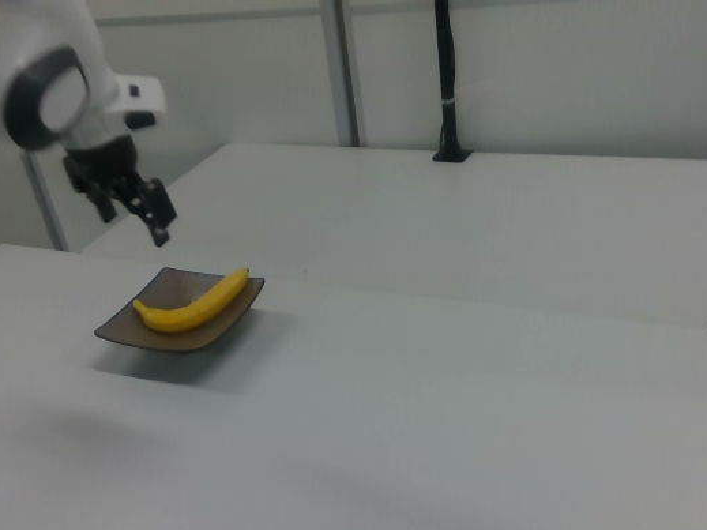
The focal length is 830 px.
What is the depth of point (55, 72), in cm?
77.7
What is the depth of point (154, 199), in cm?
96.7
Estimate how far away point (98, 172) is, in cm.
93.9
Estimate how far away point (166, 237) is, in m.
1.034
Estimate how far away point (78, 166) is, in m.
0.939
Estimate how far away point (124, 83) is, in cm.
91.2
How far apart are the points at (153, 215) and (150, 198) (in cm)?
2.7
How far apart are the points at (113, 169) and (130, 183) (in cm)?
2.9
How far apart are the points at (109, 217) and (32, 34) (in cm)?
33.1
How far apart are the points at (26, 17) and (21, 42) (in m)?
0.027
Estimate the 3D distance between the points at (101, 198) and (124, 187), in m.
0.096
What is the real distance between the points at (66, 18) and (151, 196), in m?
0.224
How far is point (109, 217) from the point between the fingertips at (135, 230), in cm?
4.4
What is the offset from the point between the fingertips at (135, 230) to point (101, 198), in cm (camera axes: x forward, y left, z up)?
-1.1, 4.1, 4.0
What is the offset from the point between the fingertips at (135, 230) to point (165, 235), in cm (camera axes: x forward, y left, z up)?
-3.5, -4.6, -0.9
